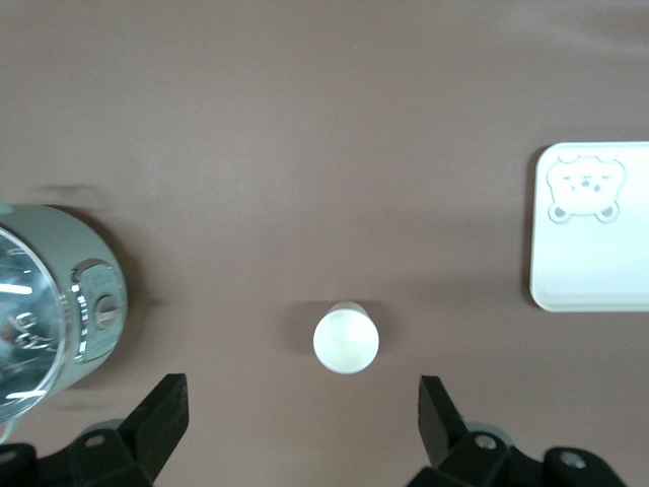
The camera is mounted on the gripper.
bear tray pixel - (594, 228)
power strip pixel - no power strip visible
